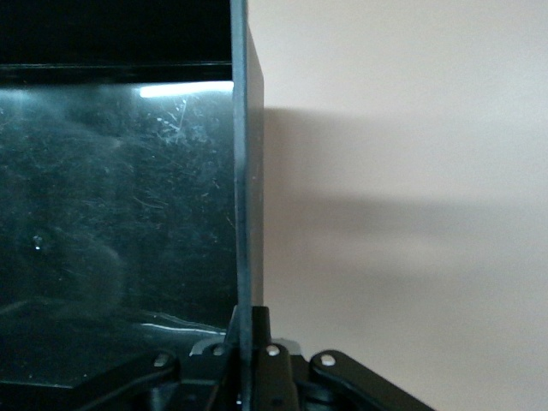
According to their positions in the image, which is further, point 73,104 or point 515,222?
point 515,222

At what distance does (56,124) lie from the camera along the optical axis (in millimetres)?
210

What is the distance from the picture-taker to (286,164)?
0.29 meters

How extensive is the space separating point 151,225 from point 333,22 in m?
0.21

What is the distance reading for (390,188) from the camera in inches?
11.17

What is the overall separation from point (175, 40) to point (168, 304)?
0.16m

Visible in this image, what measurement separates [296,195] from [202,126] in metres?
0.12

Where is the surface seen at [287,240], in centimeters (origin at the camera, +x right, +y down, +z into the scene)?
(1.0, 3.0, 29.8)

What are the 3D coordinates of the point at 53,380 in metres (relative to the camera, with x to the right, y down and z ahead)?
(-0.159, 0.124, 0.235)

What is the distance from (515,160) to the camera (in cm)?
27.2

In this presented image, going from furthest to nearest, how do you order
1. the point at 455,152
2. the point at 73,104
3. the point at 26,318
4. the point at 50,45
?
the point at 455,152 > the point at 26,318 > the point at 73,104 > the point at 50,45

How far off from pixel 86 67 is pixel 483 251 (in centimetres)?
33.4

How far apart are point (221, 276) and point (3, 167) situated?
0.531ft

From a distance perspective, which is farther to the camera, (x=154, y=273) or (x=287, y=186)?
(x=287, y=186)

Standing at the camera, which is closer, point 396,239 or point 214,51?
point 214,51

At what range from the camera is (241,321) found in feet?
0.38

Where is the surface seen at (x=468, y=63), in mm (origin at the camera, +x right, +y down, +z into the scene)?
(154, -114, 262)

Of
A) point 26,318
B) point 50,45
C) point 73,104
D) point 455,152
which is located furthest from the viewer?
point 455,152

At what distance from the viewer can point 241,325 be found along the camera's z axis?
11.7cm

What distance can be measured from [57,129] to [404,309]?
0.31 metres

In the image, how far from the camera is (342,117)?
276mm

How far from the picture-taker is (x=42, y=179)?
218mm

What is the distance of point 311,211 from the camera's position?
0.29 m
